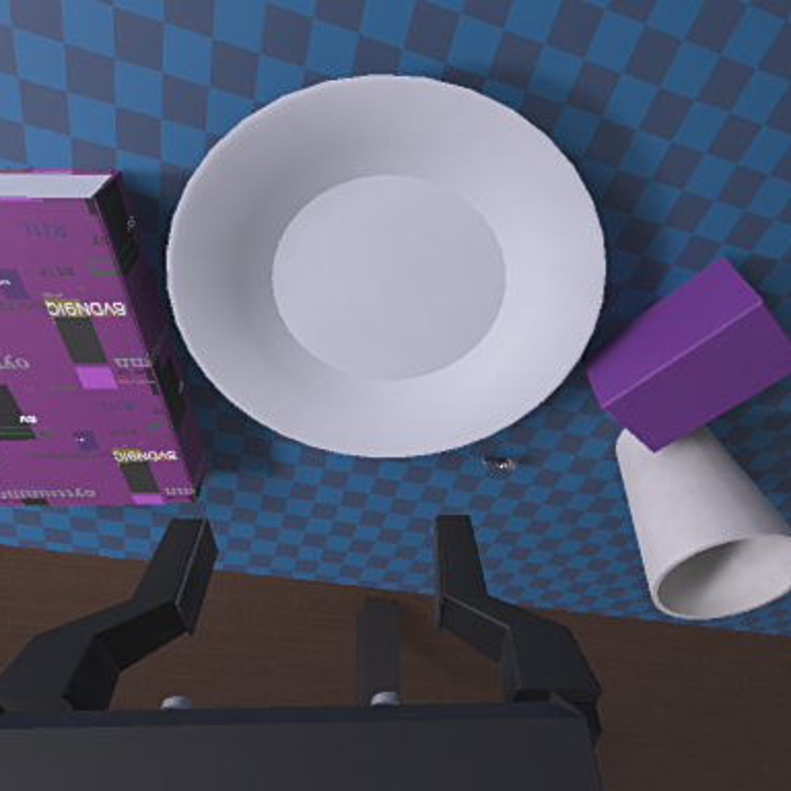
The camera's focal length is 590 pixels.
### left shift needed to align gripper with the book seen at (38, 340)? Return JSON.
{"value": true}

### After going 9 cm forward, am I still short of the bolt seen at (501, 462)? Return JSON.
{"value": true}

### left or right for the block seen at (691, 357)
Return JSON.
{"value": "right"}

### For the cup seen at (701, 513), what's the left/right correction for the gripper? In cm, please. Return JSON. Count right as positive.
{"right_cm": 17.5}

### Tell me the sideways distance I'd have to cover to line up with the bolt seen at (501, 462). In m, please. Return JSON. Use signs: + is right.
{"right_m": 0.083}

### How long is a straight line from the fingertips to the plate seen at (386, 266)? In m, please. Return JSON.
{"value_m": 0.184}

